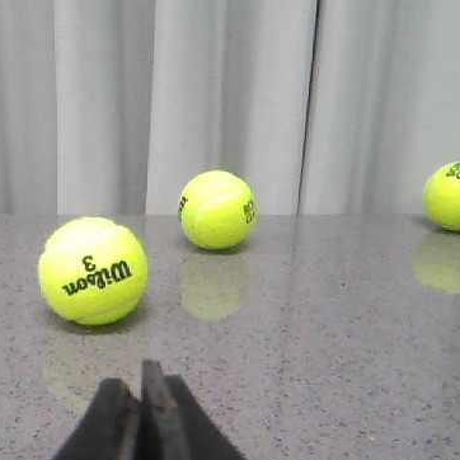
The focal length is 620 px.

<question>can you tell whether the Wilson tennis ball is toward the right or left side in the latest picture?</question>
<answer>left</answer>
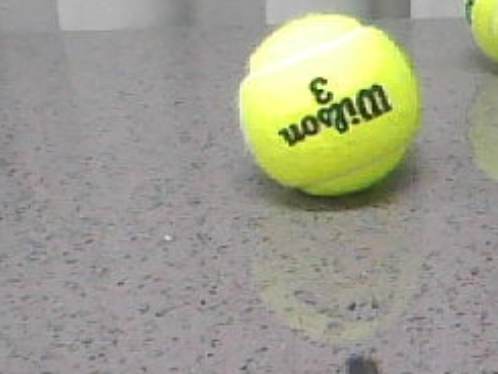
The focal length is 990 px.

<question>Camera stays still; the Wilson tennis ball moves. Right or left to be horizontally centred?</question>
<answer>left</answer>
